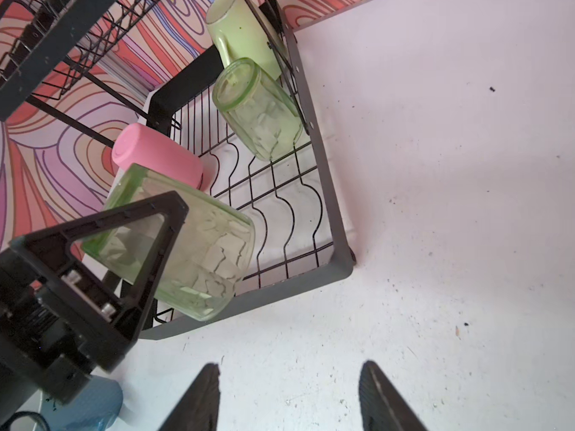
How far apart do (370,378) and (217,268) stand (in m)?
0.13

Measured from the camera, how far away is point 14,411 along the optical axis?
135mm

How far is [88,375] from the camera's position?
12.9 cm

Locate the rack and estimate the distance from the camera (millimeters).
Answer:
(335, 225), 251 millimeters

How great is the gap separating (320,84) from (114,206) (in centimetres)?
32.9

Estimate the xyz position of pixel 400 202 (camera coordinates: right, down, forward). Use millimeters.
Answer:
(114, -13, 289)

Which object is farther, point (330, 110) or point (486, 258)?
point (330, 110)

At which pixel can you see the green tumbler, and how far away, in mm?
[210, 261], 185 mm

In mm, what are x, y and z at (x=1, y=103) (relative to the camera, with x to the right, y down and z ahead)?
(-278, -103, 273)

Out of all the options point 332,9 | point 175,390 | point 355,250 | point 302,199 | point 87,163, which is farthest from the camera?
point 87,163

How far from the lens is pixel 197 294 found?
0.609 ft

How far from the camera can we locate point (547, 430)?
0.19 m

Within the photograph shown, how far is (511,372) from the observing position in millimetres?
204

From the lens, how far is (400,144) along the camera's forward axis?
311 mm

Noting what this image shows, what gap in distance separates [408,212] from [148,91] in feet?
2.50

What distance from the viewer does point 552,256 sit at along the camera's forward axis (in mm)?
215

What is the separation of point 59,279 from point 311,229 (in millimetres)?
226

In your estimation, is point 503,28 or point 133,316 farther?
point 503,28

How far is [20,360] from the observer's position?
0.373ft
